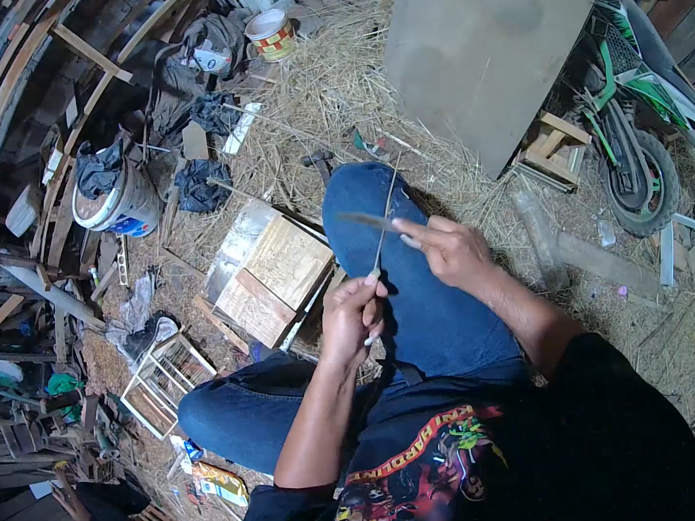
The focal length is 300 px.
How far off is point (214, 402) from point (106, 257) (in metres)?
1.16

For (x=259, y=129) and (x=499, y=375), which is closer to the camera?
(x=499, y=375)

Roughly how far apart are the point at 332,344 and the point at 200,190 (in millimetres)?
888

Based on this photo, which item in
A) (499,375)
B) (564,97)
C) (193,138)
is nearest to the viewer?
(499,375)

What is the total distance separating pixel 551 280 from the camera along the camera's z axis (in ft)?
2.50

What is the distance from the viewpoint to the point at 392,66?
2.576 feet

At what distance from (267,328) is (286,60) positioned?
956 mm

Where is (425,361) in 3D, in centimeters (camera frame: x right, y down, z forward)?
(11.9, 15.7, 43.2)

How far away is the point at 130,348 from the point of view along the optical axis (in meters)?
0.92

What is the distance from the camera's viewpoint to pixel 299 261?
72.2cm

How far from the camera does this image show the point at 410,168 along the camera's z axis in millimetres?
914

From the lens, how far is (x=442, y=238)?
0.37 m

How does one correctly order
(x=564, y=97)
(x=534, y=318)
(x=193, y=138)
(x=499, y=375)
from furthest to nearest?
(x=193, y=138) → (x=564, y=97) → (x=499, y=375) → (x=534, y=318)

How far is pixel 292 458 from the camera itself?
13.26 inches

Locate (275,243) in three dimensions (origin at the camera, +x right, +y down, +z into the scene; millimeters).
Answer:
(-181, -43, 735)

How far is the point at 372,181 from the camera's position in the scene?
426 mm

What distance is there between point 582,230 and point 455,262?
780mm

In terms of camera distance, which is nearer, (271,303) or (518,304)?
(518,304)

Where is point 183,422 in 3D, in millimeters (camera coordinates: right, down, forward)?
(-319, 311, 447)

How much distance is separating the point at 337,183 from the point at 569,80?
3.481ft

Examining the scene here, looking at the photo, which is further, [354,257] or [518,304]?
[354,257]

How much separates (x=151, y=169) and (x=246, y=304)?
0.83m

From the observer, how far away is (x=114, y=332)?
96.3cm
